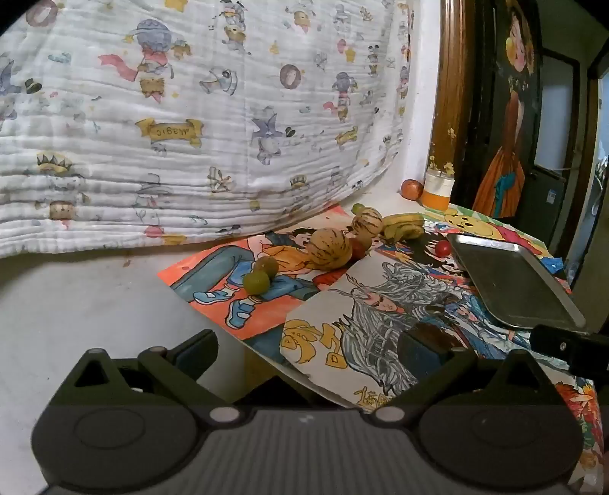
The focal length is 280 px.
Operator: Would it be a mistake to say the striped melon at [328, 248] is smaller than the green grape at [257, 282]?
Robot: Yes
Operator: To slide the white quilted cloth at [151, 122] away from the centre of the photo, which side of it should you push on, right or left?
Robot: Right
